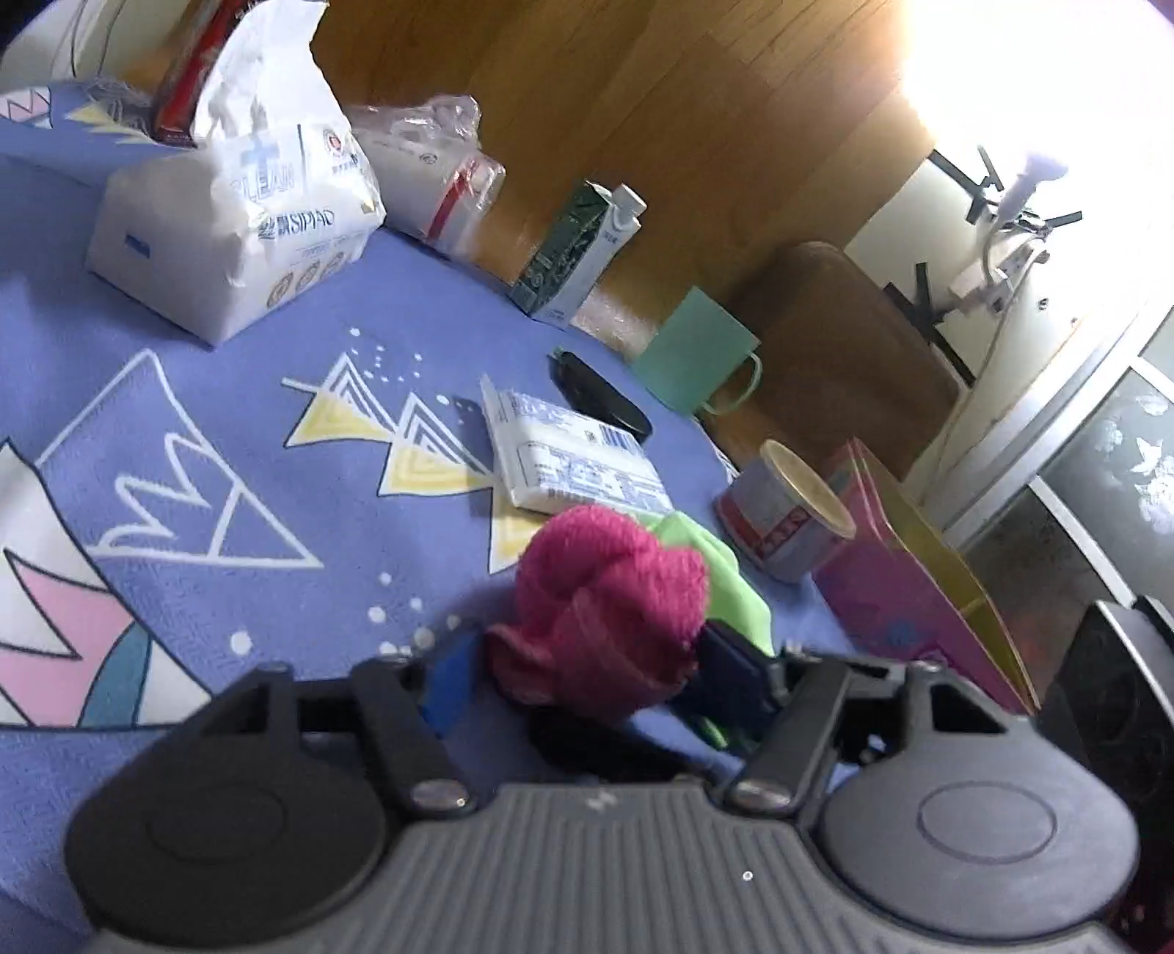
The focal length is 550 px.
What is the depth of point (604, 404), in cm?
31.6
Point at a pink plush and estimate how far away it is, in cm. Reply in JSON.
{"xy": [609, 604], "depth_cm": 13.1}
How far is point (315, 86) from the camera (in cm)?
18.2
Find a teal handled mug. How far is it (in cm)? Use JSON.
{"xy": [703, 343], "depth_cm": 44.6}
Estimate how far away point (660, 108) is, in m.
0.400
